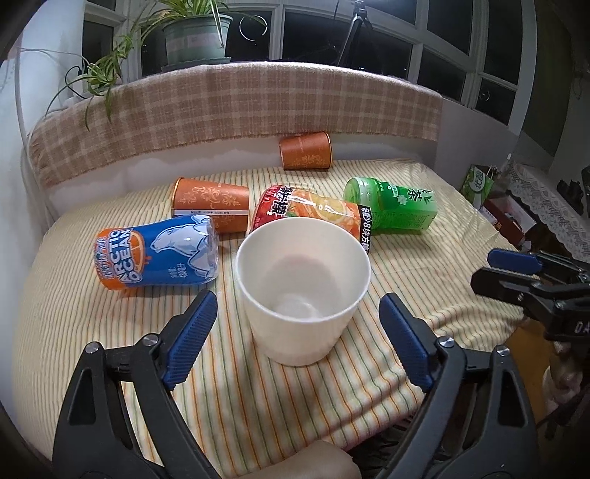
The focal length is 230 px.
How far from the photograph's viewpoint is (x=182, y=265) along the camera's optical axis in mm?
171

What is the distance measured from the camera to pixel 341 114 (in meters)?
0.383

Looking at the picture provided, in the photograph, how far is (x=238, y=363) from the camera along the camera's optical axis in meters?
0.157

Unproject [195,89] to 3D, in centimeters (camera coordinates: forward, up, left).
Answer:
(27.8, 22.4, 15.6)

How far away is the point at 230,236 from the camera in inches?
10.36

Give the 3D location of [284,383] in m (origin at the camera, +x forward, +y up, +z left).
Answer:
(0.148, -0.116, 0.009)

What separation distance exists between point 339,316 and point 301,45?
1206 mm

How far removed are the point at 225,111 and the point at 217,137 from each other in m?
0.048

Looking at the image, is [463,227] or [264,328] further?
[463,227]

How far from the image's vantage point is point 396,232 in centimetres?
29.1

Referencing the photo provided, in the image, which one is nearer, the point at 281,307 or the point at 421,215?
the point at 281,307

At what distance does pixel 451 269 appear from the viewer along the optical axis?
24.2cm

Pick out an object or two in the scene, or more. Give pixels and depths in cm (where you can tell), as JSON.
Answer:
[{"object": "orange cup", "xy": [210, 206], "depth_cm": 22.6}, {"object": "blue Arctic Ocean can", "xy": [159, 254], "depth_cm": 16.7}, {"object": "plain white cup", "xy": [301, 287], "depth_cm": 17.6}, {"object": "plaid-covered back ledge", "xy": [236, 111], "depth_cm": 32.5}, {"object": "green tea bottle", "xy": [391, 206], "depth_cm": 25.3}, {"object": "orange-red drink bottle", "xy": [313, 214]}]

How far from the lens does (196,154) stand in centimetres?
35.5

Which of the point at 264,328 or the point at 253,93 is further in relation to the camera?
the point at 253,93

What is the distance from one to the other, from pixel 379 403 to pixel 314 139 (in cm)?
38.1

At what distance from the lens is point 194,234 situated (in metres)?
0.176

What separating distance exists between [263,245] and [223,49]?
0.454 meters
